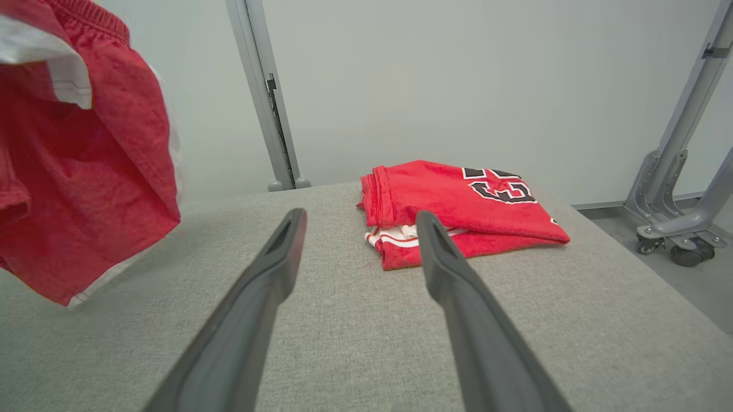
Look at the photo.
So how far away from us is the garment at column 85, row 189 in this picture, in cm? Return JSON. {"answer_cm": 21.8}
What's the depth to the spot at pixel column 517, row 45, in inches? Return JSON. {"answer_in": 23.4}
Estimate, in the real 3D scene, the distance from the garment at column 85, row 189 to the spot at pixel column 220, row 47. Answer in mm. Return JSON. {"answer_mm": 469}
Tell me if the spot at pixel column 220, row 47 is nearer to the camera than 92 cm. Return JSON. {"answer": true}
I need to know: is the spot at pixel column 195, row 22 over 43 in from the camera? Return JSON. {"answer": false}
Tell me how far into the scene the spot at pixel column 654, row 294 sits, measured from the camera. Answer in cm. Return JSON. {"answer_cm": 23.3}
